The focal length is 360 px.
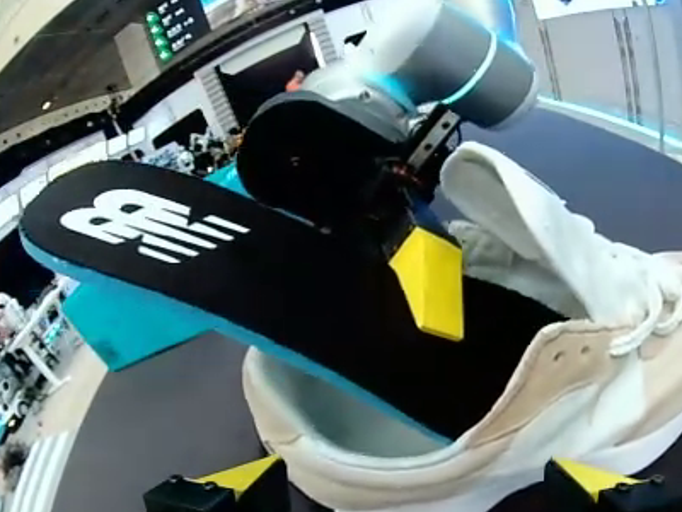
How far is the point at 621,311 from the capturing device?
0.338 feet

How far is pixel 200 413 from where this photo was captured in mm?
307

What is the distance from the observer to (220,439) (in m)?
0.268

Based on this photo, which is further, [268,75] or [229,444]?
[268,75]

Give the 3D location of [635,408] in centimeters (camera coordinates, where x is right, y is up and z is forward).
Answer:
(12.1, -6.0, 10.3)

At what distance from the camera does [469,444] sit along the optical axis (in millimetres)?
103

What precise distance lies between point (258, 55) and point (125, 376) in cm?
775.8

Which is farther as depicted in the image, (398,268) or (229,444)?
(229,444)

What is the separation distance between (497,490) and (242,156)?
0.703 ft

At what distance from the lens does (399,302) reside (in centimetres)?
12.5

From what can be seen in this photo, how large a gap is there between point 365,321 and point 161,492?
0.078 metres

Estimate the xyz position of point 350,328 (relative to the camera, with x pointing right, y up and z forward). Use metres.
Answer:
(0.003, -0.021, 0.105)

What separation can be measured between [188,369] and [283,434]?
31.1 centimetres

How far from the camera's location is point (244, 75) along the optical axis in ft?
22.466

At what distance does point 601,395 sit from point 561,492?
5.7cm

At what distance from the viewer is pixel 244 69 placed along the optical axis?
676.7 cm

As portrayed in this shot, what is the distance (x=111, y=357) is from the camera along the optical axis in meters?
0.465

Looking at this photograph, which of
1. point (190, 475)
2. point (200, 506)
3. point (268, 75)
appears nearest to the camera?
point (200, 506)

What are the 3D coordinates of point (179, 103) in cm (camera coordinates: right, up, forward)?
(-366.9, 346.6, 694.7)

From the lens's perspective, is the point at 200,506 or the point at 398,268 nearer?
the point at 200,506

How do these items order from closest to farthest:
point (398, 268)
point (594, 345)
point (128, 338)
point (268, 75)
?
point (594, 345) → point (398, 268) → point (128, 338) → point (268, 75)

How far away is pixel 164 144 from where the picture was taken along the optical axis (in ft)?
23.644

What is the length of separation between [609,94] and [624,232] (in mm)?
4150
